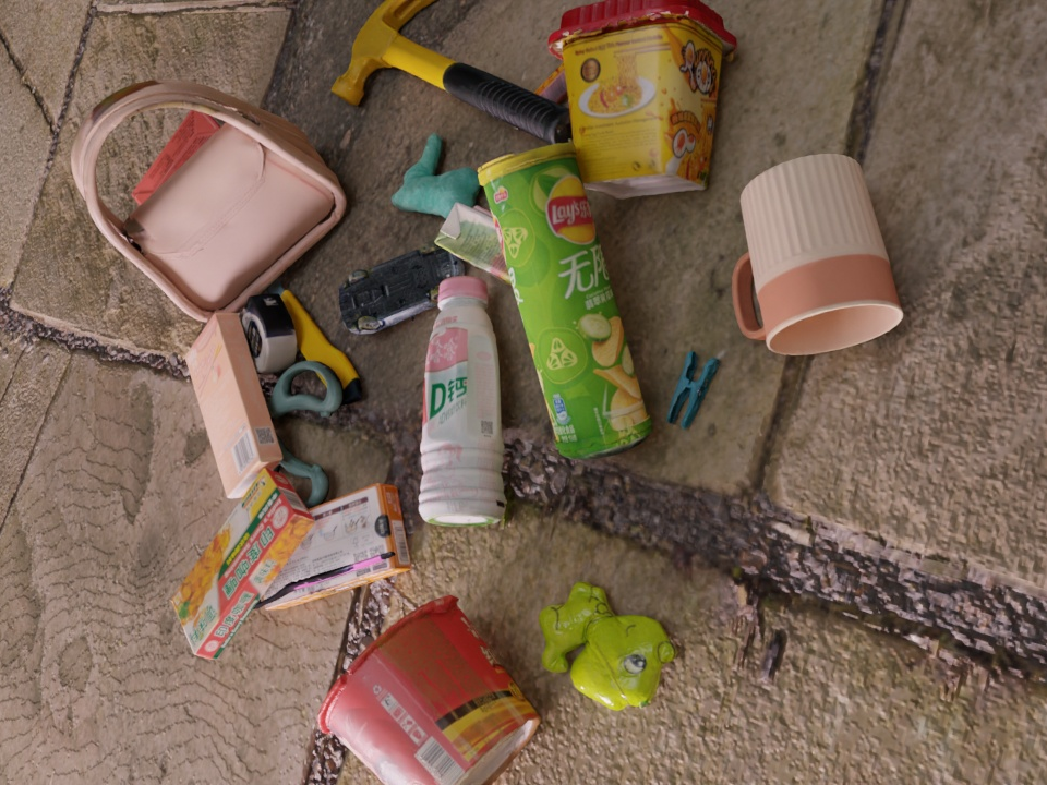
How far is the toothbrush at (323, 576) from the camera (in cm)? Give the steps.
Edges: (257, 603), (393, 552)
Real size parallel to the image plane ~ 12.4 cm
Size in the image = sqrt((393 - 257)**2 + (603 - 552)**2) = 145 px
Focal length ~ 1000 px
Depth = focal length * real size / size in the image = 1000 * 12.4 / 145 = 85.5 cm
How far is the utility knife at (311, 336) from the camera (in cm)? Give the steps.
Edges: (270, 290), (360, 398)
Real size parallel to the image plane ~ 13.3 cm
Size in the image = sqrt((360 - 270)**2 + (398 - 290)**2) = 141 px
Depth = focal length * real size / size in the image = 1000 * 13.3 / 141 = 94.3 cm
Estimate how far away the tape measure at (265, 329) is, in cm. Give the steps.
Edges: (257, 295), (282, 372)
Real size parallel to the image plane ~ 7.6 cm
Size in the image = sqrt((282 - 257)**2 + (372 - 295)**2) = 81 px
Depth = focal length * real size / size in the image = 1000 * 7.6 / 81 = 93.8 cm
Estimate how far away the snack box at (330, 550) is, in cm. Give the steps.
Edges: (258, 605), (410, 559)
Real size parallel to the image plane ~ 14.0 cm
Size in the image = sqrt((410 - 258)**2 + (605 - 559)**2) = 159 px
Depth = focal length * real size / size in the image = 1000 * 14.0 / 159 = 88.1 cm
